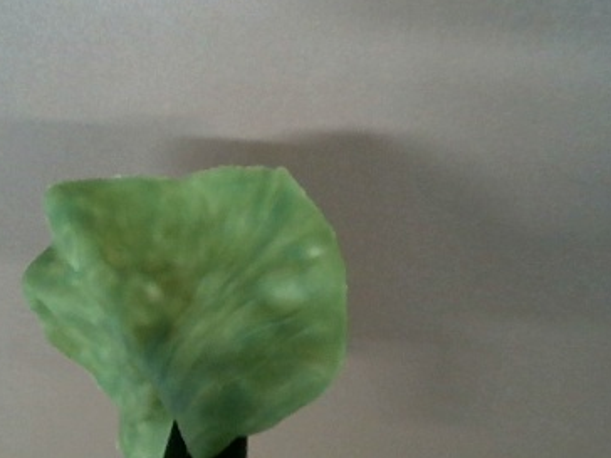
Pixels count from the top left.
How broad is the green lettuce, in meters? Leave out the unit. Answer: 0.071
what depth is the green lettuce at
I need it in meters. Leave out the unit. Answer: 0.153
